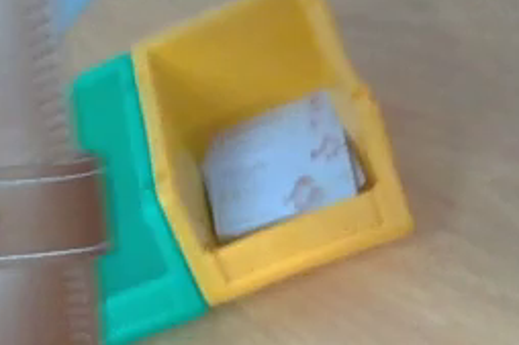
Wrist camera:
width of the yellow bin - 4.8 in
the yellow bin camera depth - 20.3 in
